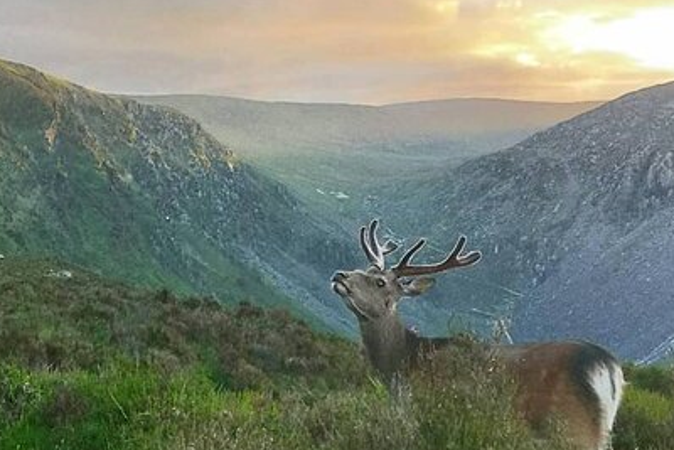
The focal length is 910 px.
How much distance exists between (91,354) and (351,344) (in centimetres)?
1075

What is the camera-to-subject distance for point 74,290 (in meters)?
24.9

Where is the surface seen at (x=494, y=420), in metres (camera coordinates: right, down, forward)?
(0.86, 1.07, 4.92)

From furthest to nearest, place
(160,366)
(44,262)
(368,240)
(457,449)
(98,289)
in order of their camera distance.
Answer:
(44,262) > (98,289) > (368,240) > (160,366) > (457,449)

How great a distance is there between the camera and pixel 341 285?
35.8ft

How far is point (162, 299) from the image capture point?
24.3 metres

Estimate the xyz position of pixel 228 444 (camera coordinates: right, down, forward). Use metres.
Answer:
(-0.64, 1.30, 5.39)

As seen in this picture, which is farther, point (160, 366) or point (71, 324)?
point (71, 324)

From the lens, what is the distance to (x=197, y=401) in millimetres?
7838

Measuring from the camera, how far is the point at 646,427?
10338 millimetres

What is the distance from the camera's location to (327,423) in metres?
7.29

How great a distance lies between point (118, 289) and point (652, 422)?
21655 mm

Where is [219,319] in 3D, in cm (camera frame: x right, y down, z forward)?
(-246, 199, 1914)

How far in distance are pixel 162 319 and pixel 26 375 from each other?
30.1 feet

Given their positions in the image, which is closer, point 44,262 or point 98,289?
point 98,289

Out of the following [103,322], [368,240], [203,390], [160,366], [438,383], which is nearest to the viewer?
[438,383]

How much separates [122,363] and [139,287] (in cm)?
2392

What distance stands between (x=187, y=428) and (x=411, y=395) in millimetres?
1993

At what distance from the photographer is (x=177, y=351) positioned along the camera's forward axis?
48.0 feet

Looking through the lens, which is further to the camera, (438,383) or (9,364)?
(9,364)

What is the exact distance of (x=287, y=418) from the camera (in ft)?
24.0

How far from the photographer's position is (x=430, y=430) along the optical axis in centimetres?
477

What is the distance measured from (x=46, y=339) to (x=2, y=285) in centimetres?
1031
